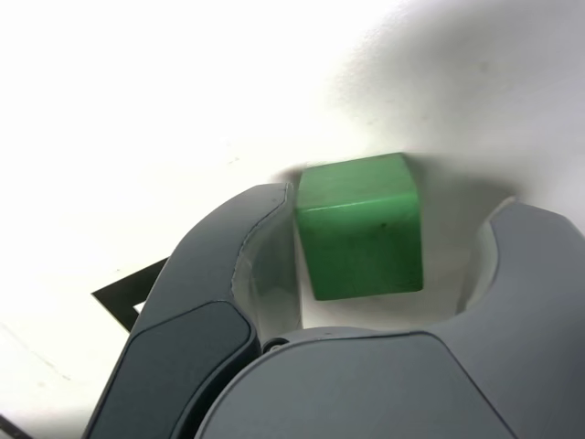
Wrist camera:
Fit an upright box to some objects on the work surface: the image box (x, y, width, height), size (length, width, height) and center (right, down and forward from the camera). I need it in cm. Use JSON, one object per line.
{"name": "green cube", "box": [296, 154, 127, 146], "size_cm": [3.8, 3.6, 4.5], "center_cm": [2.5, 0.0, 13.6]}

